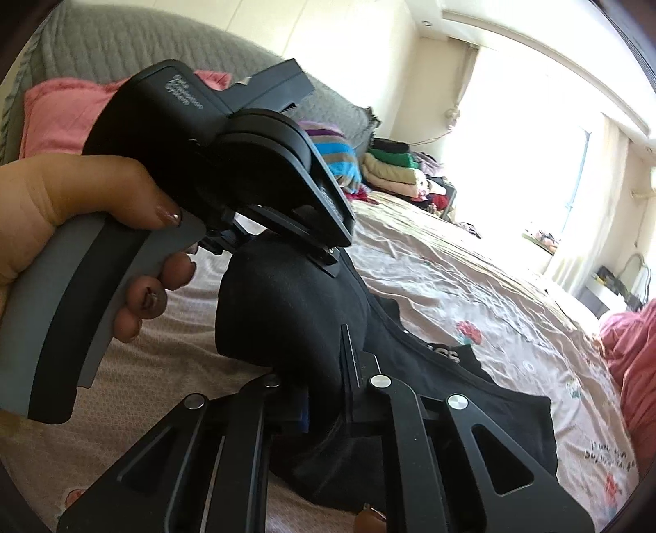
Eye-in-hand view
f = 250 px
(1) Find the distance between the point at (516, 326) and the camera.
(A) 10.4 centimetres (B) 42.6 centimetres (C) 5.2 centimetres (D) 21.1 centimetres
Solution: (B)
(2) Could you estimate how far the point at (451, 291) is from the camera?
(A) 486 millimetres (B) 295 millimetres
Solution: (A)
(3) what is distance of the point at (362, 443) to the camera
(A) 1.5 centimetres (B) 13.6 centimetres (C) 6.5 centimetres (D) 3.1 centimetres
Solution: (B)
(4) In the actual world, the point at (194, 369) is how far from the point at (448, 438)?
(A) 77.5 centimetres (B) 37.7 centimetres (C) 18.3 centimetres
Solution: (C)
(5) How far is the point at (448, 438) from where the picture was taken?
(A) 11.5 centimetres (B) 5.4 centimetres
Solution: (B)
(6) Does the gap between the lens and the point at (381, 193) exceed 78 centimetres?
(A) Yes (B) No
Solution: (A)
